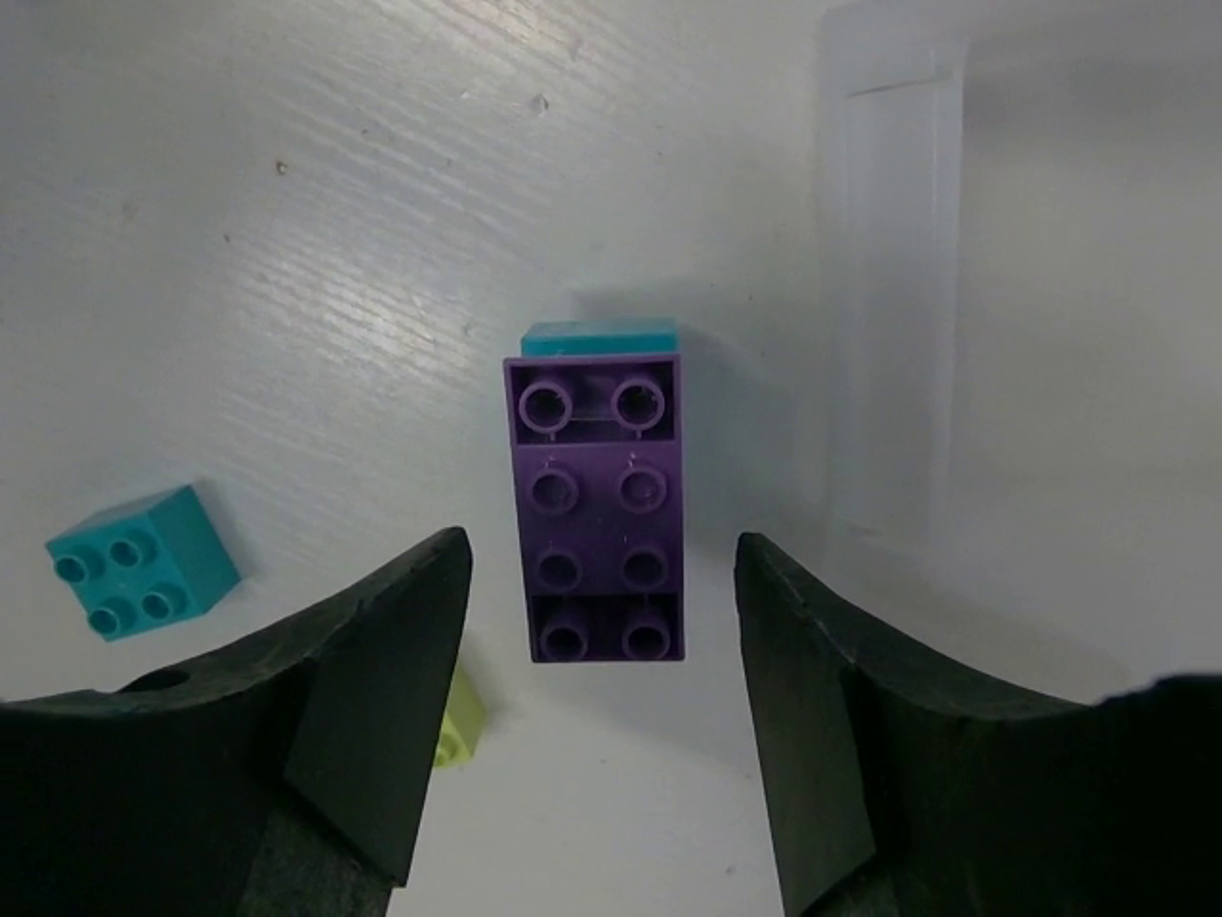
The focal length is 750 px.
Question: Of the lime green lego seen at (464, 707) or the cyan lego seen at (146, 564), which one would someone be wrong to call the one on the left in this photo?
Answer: The lime green lego.

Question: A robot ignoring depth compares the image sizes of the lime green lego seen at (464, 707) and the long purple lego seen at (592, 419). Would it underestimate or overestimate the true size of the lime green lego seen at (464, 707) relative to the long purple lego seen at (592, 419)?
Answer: Underestimate.

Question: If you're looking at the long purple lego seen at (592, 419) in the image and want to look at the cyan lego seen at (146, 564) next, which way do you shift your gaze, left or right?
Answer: Left.

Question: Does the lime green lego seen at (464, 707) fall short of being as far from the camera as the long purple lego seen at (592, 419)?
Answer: No.

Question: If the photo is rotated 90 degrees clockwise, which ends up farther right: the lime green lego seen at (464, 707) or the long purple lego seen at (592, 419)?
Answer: The long purple lego.

